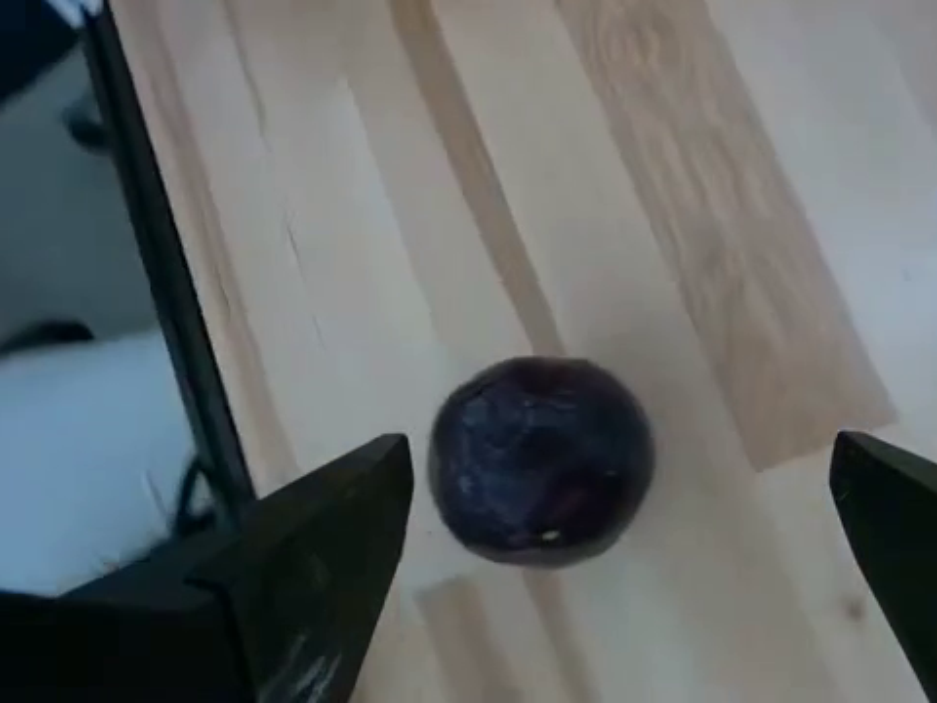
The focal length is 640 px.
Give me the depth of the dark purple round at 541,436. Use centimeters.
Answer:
16.8 centimeters
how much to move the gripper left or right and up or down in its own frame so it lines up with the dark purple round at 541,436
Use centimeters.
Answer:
Left 1.6 centimeters; down 2.3 centimeters
